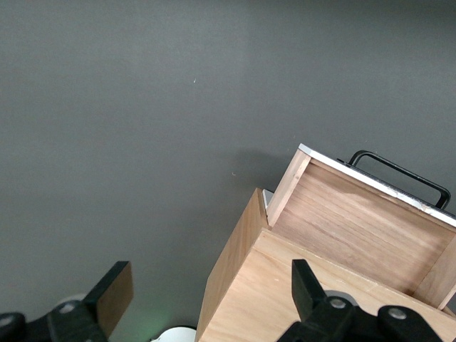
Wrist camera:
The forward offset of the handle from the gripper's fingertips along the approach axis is 26.2 cm.
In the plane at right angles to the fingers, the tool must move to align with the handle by 34.4 cm right and 0.6 cm up.
